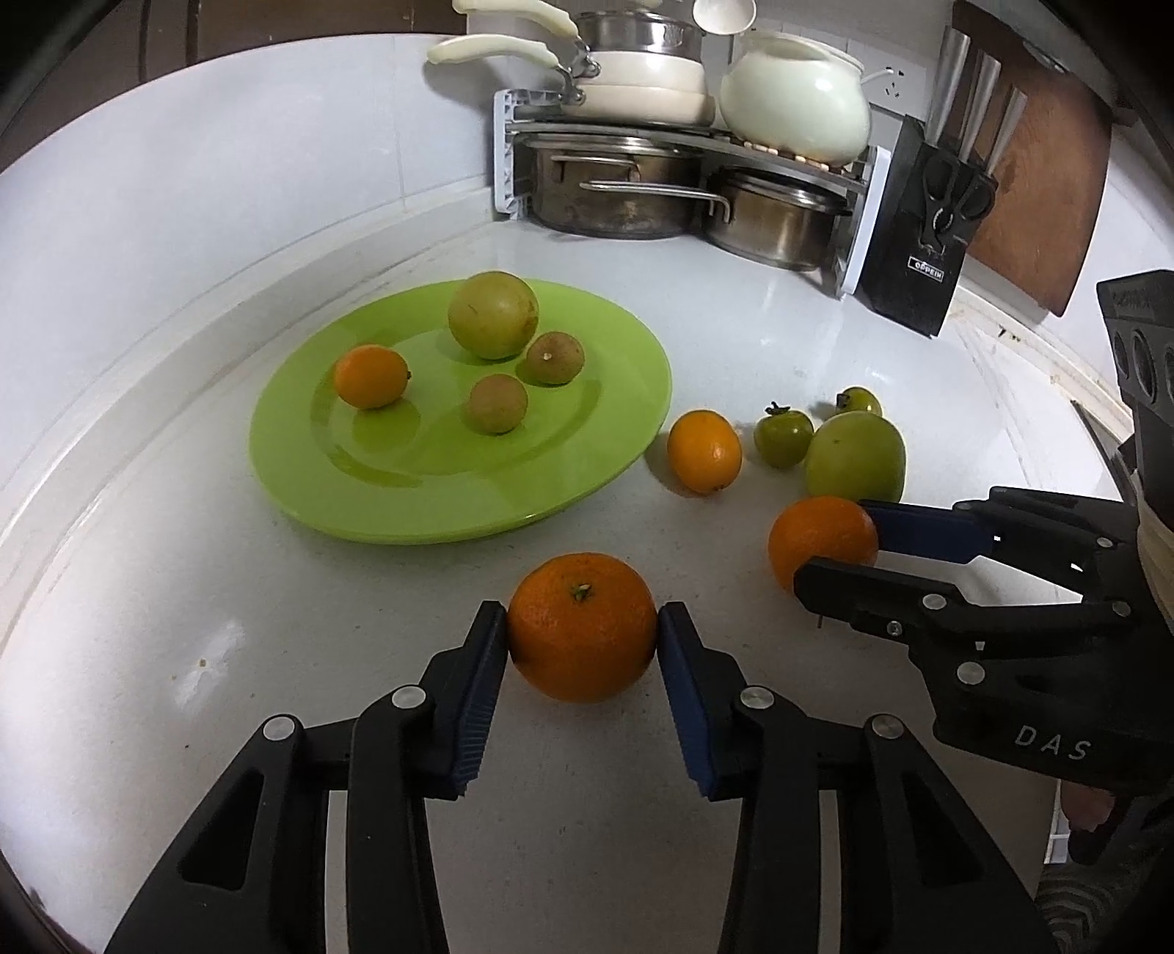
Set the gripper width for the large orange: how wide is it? 3.8 centimeters.
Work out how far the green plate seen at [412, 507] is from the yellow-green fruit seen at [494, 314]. 11.3 centimeters.
